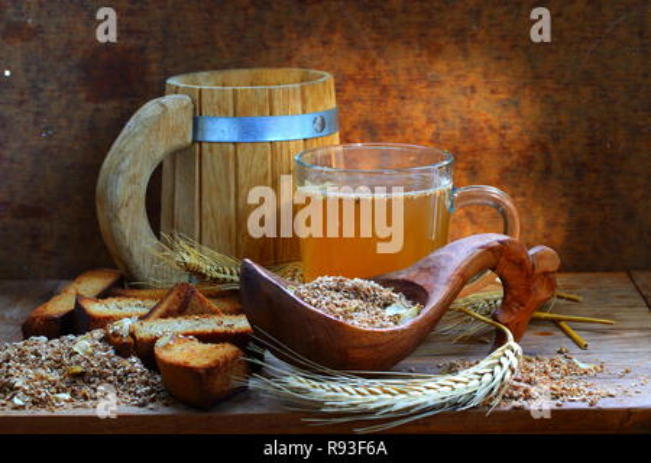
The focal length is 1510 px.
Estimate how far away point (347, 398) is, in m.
0.976
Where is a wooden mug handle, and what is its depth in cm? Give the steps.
Pixel: (133, 183)
Opposite edges: (125, 274), (156, 99)
Size in the image = √((156 - 125)² + (274 - 99)²) = 178 px
True size ≈ 13.9 cm
Distance = focal length × true size / size in the image = 1510 × 13.9 / 178 = 117.9 cm
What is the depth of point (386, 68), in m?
1.286
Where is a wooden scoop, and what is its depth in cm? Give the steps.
Pixel: (417, 288)
Opposite edges: (255, 332), (556, 268)
Size in the image = √((556 - 255)² + (332 - 268)²) = 308 px
True size ≈ 20.8 cm
Distance = focal length × true size / size in the image = 1510 × 20.8 / 308 = 102.0 cm
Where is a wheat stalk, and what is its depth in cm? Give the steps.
Pixel: (392, 389)
Opposite edges: (250, 387), (514, 375)
Size in the image = √((514 - 250)² + (387 - 375)²) = 264 px
True size ≈ 17.3 cm
Distance = focal length × true size / size in the image = 1510 × 17.3 / 264 = 99.0 cm
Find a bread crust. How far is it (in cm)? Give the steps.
Pixel: (190, 329)
Opposite edges: (132, 336), (249, 326)
Size in the image = √((249 - 132)² + (336 - 326)²) = 117 px
True size ≈ 8.4 cm
Distance = focal length × true size / size in the image = 1510 × 8.4 / 117 = 108.4 cm
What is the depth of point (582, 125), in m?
1.301
